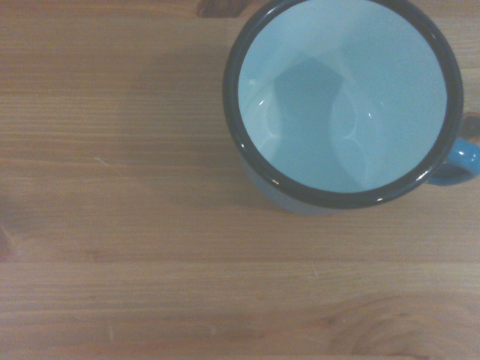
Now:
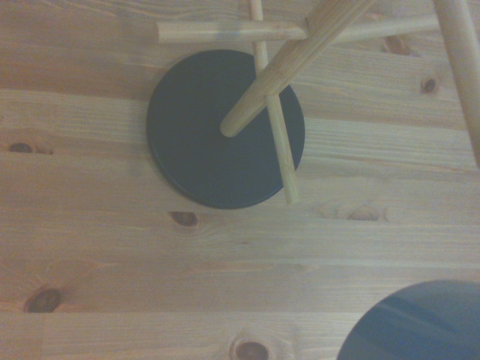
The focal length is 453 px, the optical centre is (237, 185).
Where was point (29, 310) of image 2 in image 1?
[204, 14]
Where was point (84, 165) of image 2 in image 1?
out of view
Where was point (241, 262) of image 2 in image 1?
out of view
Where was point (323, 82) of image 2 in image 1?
out of view
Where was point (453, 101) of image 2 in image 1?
out of view
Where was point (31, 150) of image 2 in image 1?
out of view
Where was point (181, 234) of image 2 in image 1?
out of view
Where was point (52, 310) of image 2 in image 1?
[236, 15]
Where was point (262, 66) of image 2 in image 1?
out of view
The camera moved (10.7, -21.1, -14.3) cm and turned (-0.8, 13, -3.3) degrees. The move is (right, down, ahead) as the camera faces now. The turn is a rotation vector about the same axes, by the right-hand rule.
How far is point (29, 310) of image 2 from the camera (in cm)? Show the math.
In image 1: (204, 14)
Lens distortion: small
With the camera's turn undone = (204, 14) rotated by (0.8, -13, 3.3) degrees = (107, -5)
Disparity in y = -5 - 310 = -315 px
Pixels from centre = -5 - 185 = -190 px
Depth = (focal length * move down - pixels from centre * move ahead) / disparity = (453 * (-21.1) - (-190) * (-14.3)) / (-315) = (-9558.3 - 2717) / (-315) = -12275.3 / (-315) = 39.0 cm
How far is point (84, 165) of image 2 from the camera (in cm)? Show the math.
In image 1: out of view, so can't triangulate
Estimated depth ~ 41.8 cm
